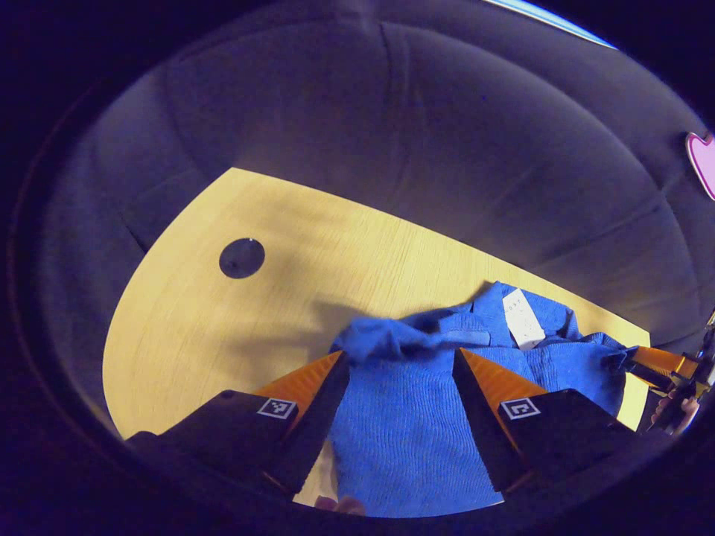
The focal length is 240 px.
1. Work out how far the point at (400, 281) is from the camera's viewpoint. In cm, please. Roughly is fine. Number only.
29
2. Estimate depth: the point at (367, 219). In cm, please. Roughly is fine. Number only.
33
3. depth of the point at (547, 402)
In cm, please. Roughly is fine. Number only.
6
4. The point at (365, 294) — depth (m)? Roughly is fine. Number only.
0.29
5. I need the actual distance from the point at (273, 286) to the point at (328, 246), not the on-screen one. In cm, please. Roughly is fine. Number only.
9
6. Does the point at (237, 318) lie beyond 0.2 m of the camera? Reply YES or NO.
YES
